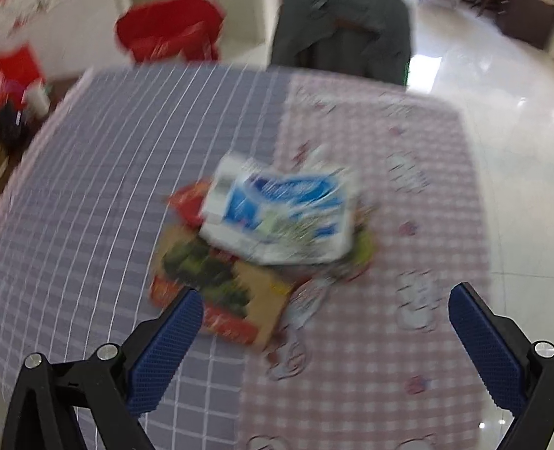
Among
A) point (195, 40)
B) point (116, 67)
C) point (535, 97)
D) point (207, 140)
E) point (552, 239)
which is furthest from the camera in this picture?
point (535, 97)

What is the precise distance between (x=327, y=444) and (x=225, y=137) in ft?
1.576

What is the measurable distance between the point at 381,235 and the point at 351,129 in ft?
0.684

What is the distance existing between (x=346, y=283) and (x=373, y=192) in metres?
0.145

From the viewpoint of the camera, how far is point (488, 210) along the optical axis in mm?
1171

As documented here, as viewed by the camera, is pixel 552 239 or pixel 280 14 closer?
pixel 280 14

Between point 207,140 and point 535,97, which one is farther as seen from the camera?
point 535,97

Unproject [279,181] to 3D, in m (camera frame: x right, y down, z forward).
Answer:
(0.002, -0.055, 0.385)

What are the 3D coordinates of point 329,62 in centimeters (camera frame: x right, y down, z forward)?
(19.5, -66.0, 110.2)

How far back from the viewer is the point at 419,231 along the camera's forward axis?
1.271 feet

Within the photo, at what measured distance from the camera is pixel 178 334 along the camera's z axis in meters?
0.100

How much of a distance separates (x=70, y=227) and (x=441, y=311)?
22.84 inches

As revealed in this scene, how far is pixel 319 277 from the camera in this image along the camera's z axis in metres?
0.354

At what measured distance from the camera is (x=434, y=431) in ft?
0.832

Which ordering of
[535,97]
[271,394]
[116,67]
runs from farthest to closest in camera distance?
1. [535,97]
2. [116,67]
3. [271,394]

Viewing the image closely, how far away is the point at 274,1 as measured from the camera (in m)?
1.964

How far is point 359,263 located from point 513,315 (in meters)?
1.057

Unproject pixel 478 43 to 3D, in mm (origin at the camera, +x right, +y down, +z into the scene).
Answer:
(1886, -1747, 2077)

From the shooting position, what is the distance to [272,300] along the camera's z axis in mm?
333

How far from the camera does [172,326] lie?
0.096m

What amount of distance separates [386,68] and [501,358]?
1167mm

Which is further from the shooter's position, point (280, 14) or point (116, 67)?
point (280, 14)

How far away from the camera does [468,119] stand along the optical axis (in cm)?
149.6
